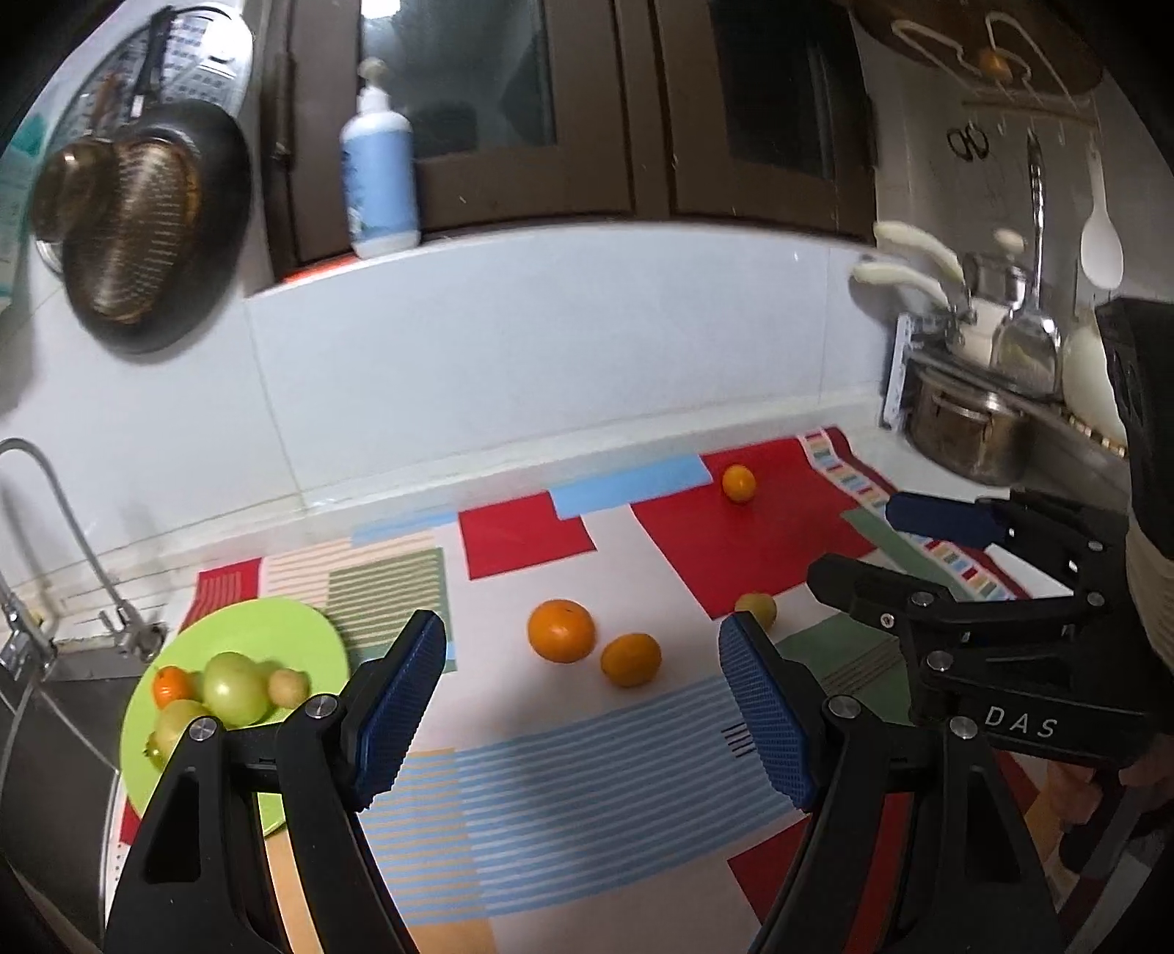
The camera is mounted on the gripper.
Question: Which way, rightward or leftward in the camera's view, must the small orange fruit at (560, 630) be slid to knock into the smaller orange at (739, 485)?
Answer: rightward

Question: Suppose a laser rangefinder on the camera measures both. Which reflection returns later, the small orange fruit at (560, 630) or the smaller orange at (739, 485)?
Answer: the smaller orange

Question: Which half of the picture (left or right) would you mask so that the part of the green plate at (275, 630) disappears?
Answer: left

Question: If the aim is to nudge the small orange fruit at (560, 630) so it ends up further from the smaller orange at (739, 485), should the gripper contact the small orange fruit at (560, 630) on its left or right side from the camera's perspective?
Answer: right

